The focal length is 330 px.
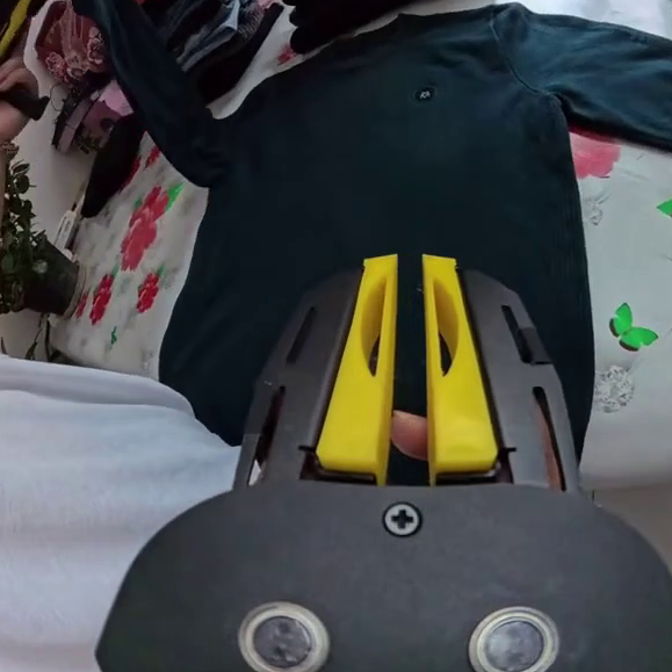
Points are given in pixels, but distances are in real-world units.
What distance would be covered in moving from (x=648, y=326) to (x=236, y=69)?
1.009 metres

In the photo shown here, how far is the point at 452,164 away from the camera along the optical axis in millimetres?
312

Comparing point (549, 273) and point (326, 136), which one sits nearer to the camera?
point (549, 273)

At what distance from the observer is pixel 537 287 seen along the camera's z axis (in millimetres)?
246

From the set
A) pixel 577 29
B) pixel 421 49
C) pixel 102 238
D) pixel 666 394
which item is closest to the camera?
pixel 666 394

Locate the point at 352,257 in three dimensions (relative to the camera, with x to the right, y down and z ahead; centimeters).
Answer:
(1.8, -8.9, 36.4)

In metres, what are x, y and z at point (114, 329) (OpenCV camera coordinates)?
(-0.528, 0.007, 0.696)

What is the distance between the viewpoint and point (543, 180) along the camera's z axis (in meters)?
0.249

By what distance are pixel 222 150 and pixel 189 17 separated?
403mm

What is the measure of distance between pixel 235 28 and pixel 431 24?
481mm

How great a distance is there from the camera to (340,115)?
0.425 meters

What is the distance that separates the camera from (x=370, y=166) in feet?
1.226

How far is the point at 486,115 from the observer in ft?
0.964

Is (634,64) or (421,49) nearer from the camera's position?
(634,64)

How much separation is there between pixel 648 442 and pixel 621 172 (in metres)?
0.259

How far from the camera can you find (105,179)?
956 mm

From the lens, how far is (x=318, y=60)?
49.8cm

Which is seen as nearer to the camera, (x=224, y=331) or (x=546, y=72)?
(x=546, y=72)

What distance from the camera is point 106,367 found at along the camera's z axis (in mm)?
681

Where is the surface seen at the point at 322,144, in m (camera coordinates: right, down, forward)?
(-0.029, -0.279, 0.428)

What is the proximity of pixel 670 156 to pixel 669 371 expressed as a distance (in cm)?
22.6

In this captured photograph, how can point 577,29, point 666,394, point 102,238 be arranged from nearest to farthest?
point 666,394, point 577,29, point 102,238

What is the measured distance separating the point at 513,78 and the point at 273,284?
0.415 metres
